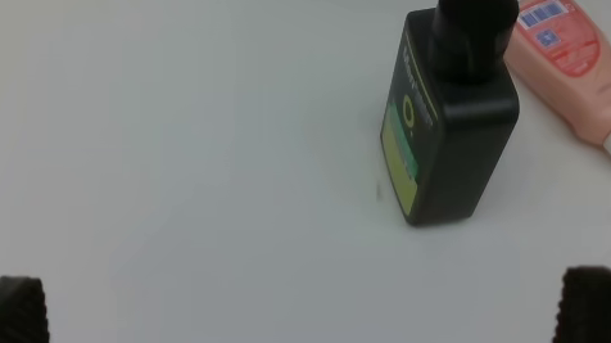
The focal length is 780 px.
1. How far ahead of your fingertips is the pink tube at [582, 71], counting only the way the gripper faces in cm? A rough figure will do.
30 centimeters
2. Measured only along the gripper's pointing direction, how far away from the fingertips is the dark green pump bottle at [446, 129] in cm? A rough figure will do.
20 centimeters
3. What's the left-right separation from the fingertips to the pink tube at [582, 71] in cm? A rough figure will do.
right by 16 centimeters
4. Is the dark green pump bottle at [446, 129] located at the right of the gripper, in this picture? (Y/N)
Y
